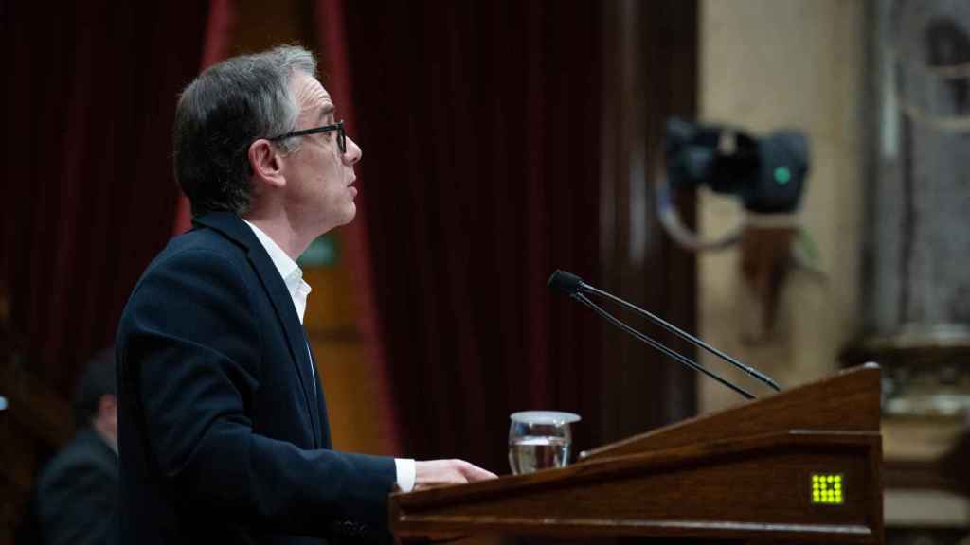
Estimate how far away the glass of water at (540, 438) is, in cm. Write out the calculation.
Opposite edges: (509, 419), (580, 419)
Actual size parallel to the image plane ≈ 9.6 cm
Size in pixels = 580 - 509 = 71 px
Focal length ≈ 5260 px
Depth = focal length * actual size / size in pixels = 5260 * 9.6 / 71 = 711.2 cm
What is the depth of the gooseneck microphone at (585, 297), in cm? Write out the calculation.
Opposite edges: (555, 272), (777, 391)
Actual size parallel to the image plane ≈ 34.5 cm
Size in pixels = sqrt((777 - 555)^2 + (391 - 272)^2) = 252 px
Depth = focal length * actual size / size in pixels = 5260 * 34.5 / 252 = 720.1 cm
